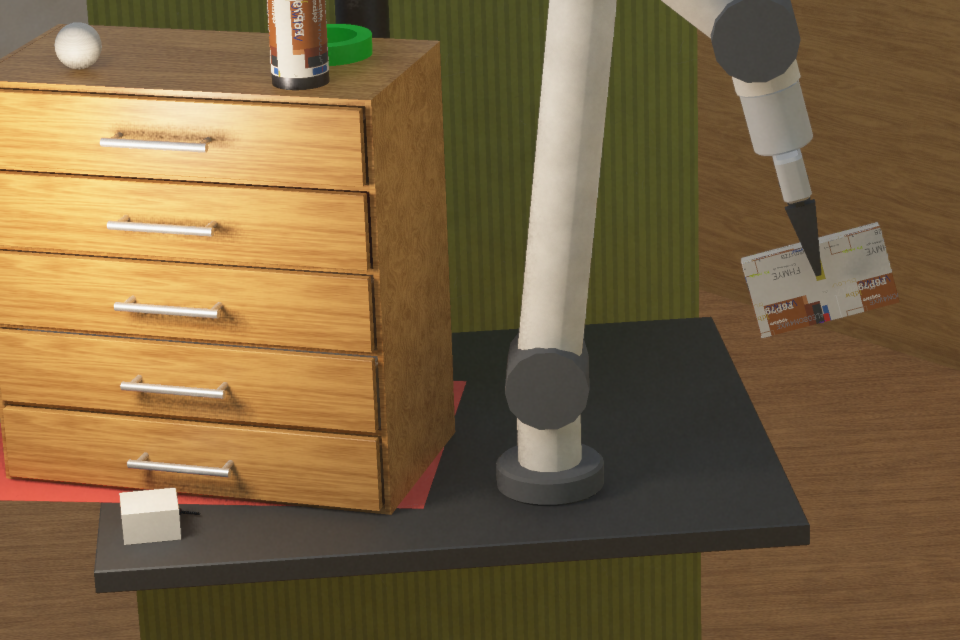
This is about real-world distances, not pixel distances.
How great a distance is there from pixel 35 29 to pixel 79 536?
1303 millimetres

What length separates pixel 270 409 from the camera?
135.10 inches

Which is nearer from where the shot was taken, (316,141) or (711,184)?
(316,141)

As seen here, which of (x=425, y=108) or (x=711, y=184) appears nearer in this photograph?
(x=425, y=108)

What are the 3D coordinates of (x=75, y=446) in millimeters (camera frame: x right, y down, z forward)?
(-507, 158, 3531)

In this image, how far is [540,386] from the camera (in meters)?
3.409

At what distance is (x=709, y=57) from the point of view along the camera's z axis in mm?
6522

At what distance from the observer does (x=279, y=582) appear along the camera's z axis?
434.6cm

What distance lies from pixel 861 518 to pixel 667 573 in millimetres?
1192

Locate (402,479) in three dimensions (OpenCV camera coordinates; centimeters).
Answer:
(-9.6, 19.7, 348.1)

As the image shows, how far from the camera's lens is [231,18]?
158.71 inches

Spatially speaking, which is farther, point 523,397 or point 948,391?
point 948,391

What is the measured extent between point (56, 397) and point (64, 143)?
33.5 centimetres

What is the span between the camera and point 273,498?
3474 millimetres

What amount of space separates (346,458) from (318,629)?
3.308 ft

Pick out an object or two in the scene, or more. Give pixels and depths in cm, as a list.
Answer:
- box [825, 294]: 338.0 cm

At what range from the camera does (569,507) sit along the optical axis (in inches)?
135.86

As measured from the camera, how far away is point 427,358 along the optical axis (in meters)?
3.545
